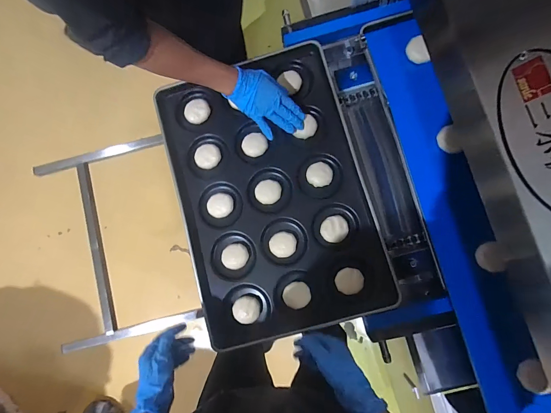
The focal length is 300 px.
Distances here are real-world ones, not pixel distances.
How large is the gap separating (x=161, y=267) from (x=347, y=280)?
979mm

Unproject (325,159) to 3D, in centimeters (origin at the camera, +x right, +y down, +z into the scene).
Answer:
(11.0, -10.2, 65.3)

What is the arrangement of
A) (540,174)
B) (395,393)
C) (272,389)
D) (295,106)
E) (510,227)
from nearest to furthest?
1. (540,174)
2. (510,227)
3. (272,389)
4. (295,106)
5. (395,393)

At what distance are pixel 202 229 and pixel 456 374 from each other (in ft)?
1.968

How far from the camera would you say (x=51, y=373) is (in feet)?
4.833

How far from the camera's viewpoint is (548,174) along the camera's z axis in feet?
1.085

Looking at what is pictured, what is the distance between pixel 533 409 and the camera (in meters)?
0.517

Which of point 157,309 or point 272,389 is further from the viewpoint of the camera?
point 157,309

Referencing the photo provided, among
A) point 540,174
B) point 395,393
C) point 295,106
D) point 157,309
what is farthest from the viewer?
point 157,309

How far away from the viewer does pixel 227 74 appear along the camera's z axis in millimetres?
550

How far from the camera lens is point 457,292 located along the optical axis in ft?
1.829

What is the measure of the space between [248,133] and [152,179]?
2.518 ft

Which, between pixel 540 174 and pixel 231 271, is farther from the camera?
pixel 231 271

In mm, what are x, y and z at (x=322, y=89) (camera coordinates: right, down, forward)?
(108, -269, 684)

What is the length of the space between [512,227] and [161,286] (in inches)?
50.64

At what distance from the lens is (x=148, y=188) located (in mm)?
1282

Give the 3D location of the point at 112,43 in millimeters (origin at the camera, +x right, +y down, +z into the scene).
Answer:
(-224, -224, 409)

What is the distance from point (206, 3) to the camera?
23.97 inches

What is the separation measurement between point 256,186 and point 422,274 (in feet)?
1.333

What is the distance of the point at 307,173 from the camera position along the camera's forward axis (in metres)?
0.660

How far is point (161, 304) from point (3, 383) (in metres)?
0.918

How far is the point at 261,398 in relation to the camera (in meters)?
0.471

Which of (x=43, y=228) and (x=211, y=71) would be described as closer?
(x=211, y=71)
